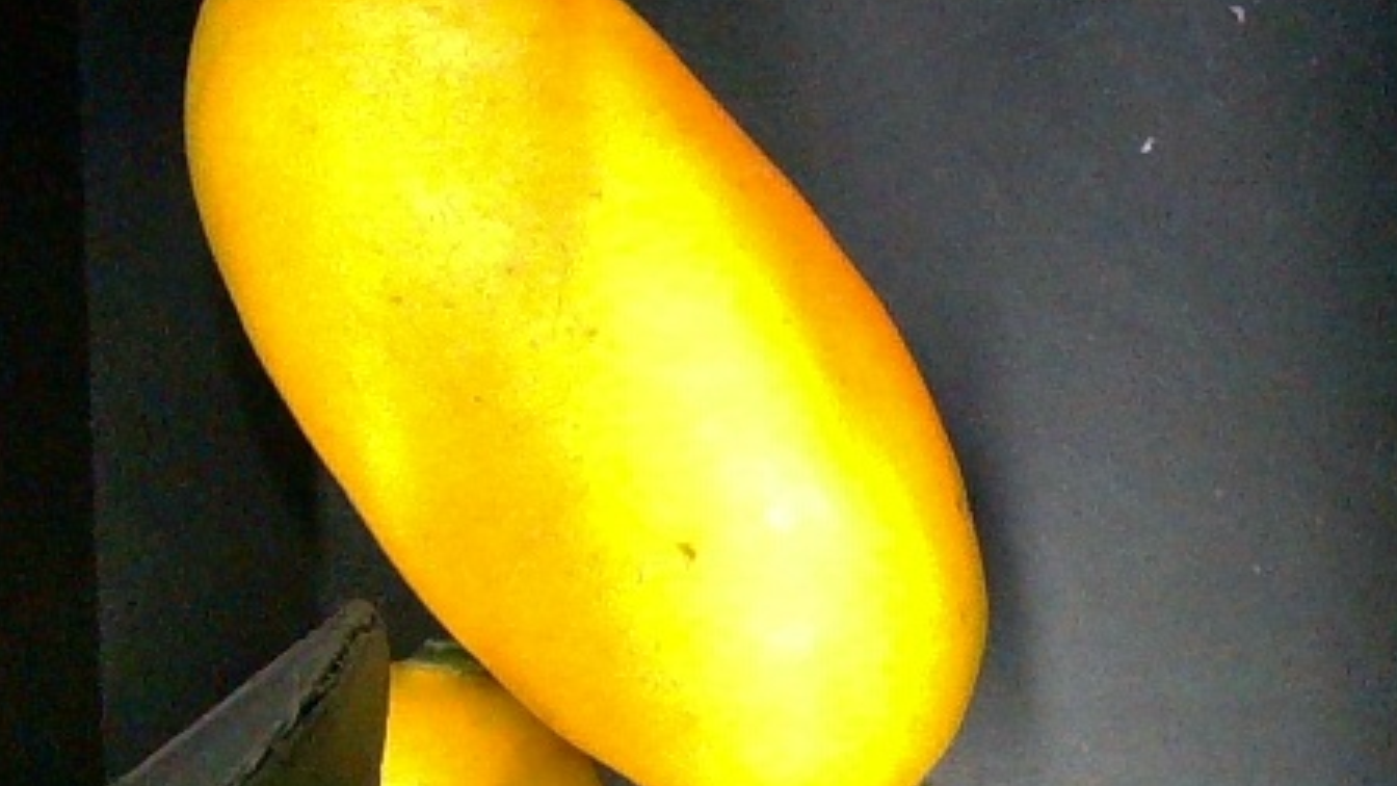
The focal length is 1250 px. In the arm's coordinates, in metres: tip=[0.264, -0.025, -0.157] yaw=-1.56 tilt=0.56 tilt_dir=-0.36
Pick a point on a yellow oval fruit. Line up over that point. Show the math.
Yellow oval fruit: pixel (584, 360)
Where the gripper would land: (840, 610)
Gap right in the image ≈ -0.024 m
Gap up in the image ≈ 0.022 m
Image right, in the arm's axes = (cos(yaw), sin(yaw)) = (cos(-1.56), sin(-1.56)) = (0.011, -1.000)
Image up, in the arm's axes = (-sin(yaw), cos(yaw)) = (1.000, 0.011)
Move = gap right · image right + gap up · image up = -0.024 · (0.011, -1.000) + 0.022 · (1.000, 0.011) = (0.022, 0.024) m
Goal = tip + move = (0.264, -0.025) + (0.022, 0.024) = (0.286, -0.001) m
Distance to move = √(0.022² + 0.024²) = 0.033 m
Lined up before moving (within 0.02 m)? 0.033 ≥ 0.02, so no
